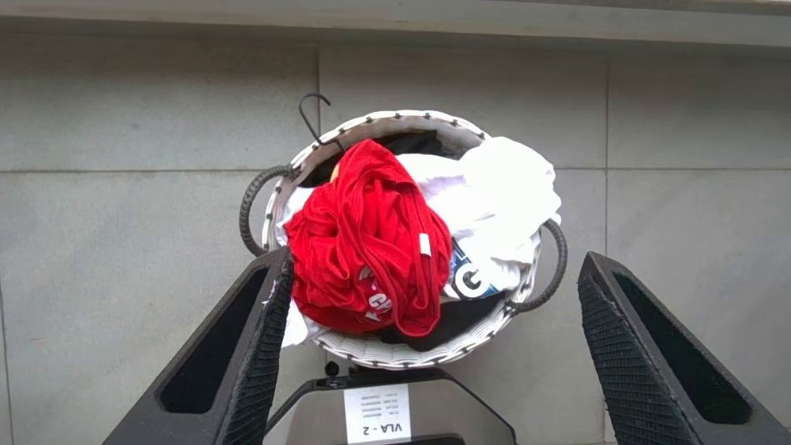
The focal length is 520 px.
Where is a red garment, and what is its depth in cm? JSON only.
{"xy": [368, 285], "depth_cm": 63.9}
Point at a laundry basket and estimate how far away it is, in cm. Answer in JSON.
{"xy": [361, 349], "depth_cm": 76.5}
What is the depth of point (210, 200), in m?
1.034
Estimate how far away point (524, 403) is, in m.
1.163
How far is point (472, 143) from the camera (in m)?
0.738
